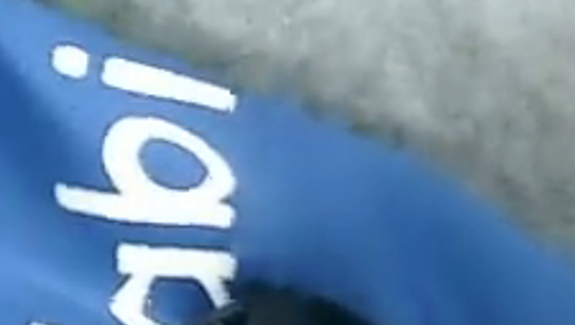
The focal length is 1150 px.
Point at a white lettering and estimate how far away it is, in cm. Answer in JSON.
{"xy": [139, 216], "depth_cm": 11.9}
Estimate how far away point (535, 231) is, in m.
0.129
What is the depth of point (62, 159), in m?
0.116
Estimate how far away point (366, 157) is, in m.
0.123
